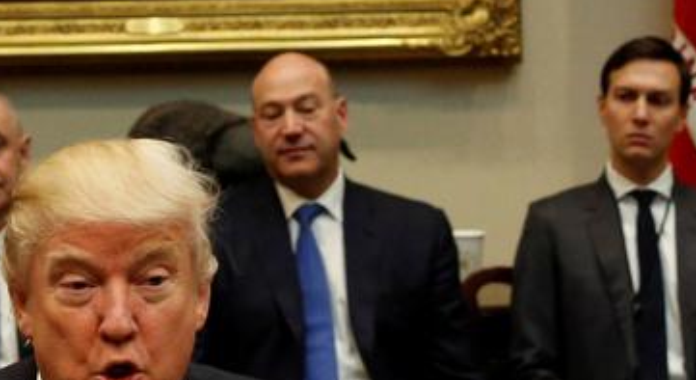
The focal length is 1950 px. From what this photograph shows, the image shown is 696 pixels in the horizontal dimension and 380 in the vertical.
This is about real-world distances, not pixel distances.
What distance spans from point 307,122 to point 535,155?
4.71ft

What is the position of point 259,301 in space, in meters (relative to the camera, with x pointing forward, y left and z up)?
(5.31, 0.24, -0.31)

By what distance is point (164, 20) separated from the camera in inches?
254

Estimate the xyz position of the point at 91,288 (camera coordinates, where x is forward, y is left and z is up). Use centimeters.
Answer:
(253, 34, -13)

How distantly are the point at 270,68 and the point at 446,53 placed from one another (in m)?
1.12

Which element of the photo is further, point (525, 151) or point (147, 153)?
point (525, 151)

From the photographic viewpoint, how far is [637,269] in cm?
556

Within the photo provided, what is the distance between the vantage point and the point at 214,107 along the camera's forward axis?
6033 mm

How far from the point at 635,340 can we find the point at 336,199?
0.92 metres

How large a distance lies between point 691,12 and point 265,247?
1844 millimetres

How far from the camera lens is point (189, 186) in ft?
8.49

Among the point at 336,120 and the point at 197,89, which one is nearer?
the point at 336,120

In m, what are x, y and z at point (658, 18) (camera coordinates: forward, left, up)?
(6.71, -1.06, 0.59)

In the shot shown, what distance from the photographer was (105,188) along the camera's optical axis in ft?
8.29

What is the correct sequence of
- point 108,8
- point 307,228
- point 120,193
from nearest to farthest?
point 120,193 < point 307,228 < point 108,8

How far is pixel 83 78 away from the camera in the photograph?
648cm

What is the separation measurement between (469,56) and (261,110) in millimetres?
1237

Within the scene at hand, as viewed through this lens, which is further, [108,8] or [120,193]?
[108,8]

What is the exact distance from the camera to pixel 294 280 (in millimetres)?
5362

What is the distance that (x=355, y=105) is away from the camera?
6.57m

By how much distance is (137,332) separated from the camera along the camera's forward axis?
8.28 feet

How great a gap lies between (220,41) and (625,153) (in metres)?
1.52

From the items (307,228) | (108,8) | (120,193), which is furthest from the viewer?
(108,8)
